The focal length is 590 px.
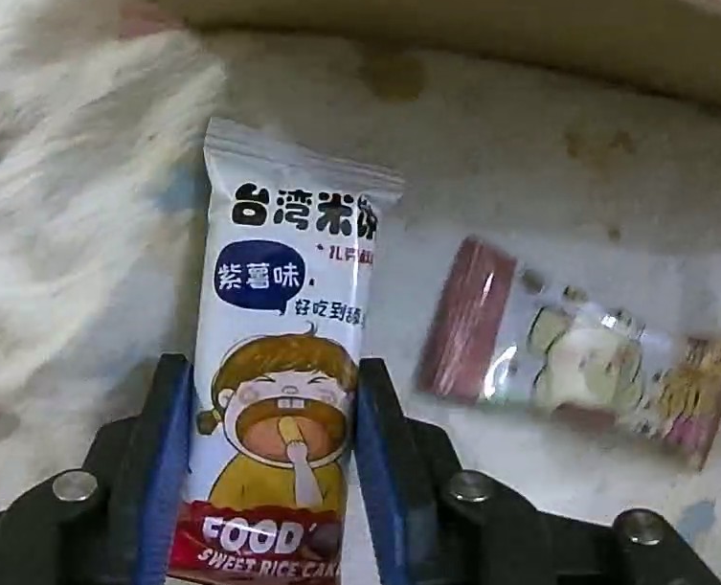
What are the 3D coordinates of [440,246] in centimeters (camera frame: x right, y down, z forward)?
(1.8, -1.0, 13.4)

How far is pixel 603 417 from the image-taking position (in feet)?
0.452

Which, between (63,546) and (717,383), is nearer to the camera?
(63,546)

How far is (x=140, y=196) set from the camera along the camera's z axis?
4.53 inches

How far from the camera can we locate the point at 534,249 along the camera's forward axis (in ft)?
0.452

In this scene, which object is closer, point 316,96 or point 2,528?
point 2,528

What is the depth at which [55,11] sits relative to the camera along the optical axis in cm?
11.7

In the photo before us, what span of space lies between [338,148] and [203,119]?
31 mm

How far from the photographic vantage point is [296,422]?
107mm

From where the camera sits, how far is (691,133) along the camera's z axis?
14.7 centimetres

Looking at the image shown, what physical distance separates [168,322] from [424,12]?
0.080 meters

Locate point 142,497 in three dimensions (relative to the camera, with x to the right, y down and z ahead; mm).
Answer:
(-29, 29, 75)

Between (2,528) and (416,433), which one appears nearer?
(2,528)

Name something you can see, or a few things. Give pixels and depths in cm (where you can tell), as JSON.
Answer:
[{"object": "small clear-wrapped snack", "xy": [573, 359]}, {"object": "white sweet rice cake packet", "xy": [285, 359], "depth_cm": 10.9}]

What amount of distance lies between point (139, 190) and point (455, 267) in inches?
2.83

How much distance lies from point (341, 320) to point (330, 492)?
33mm

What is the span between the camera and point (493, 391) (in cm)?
13.3

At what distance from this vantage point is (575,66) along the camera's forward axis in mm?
127
